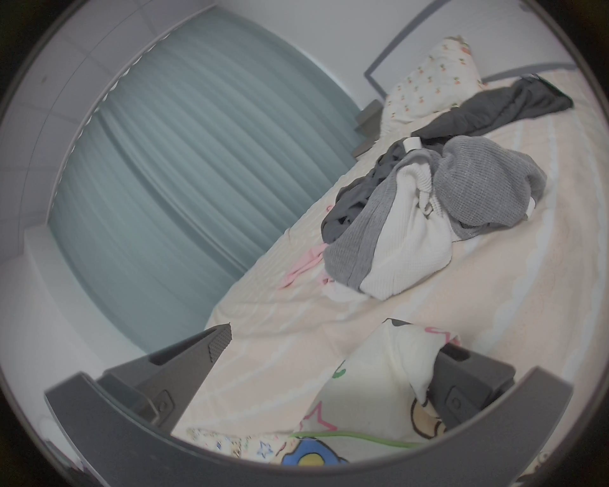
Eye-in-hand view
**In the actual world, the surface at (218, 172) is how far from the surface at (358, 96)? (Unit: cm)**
Best guess: 131 cm.

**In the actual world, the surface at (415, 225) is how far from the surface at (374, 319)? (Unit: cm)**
Best guess: 11 cm.

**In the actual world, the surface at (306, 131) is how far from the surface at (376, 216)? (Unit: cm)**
Best guess: 130 cm.

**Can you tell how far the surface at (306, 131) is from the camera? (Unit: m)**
1.15 m from the camera.

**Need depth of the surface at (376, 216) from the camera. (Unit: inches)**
Somewhere near 7 in.

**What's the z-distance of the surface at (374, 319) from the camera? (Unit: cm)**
I'd estimate 16 cm.

